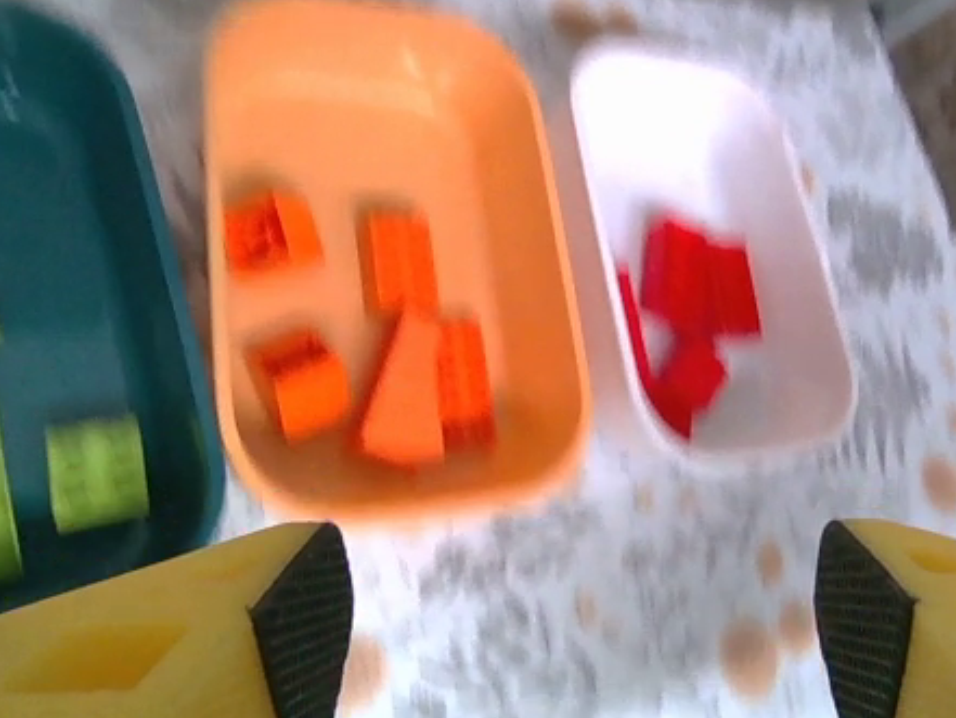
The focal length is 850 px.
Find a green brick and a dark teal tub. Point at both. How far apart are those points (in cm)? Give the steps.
Green brick: pixel (98, 486), depth ≈ 31.7 cm
Dark teal tub: pixel (11, 189), depth ≈ 35.4 cm
Gap in the image plane ≈ 12.9 cm
Depth gap = 35.4 - 31.7 = 3.7 cm
Distance = √(gap in the image plane² + depth gap²) = √(12.9² + 3.7²) = 13.4 cm
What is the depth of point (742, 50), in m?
0.656
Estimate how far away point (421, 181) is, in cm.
45.8
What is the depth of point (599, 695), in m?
0.409
